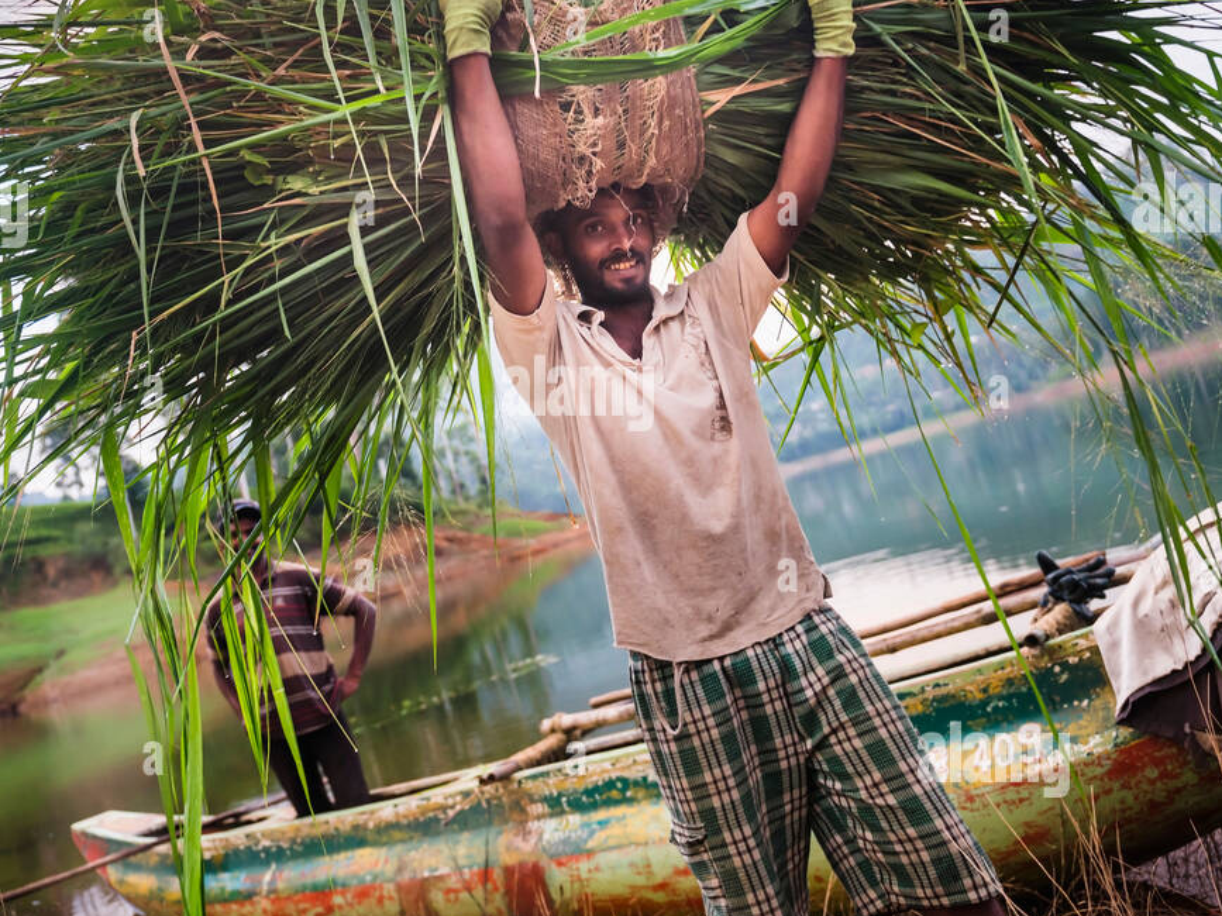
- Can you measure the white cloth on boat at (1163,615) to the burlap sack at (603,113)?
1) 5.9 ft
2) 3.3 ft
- 1) 5.9 ft
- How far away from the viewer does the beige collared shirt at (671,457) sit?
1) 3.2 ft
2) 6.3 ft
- 2) 6.3 ft
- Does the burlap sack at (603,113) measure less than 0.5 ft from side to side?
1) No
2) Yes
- 1) No
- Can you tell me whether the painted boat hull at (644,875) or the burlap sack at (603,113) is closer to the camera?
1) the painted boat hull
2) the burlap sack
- 2) the burlap sack
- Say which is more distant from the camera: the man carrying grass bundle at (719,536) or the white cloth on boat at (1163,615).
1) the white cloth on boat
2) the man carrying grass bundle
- 1) the white cloth on boat
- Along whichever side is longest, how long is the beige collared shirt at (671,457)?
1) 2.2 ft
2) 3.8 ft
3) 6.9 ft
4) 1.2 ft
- 1) 2.2 ft
